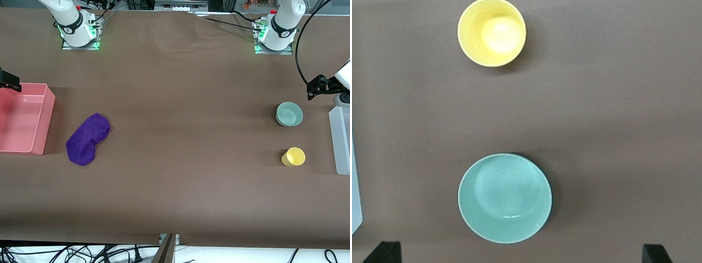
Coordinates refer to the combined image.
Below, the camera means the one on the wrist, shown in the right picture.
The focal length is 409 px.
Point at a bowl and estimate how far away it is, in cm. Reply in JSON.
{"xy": [504, 199], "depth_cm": 56.8}
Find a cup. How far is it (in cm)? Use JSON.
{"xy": [492, 32], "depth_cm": 52.7}
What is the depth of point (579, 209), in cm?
57.5
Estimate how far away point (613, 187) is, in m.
0.568
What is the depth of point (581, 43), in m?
0.536
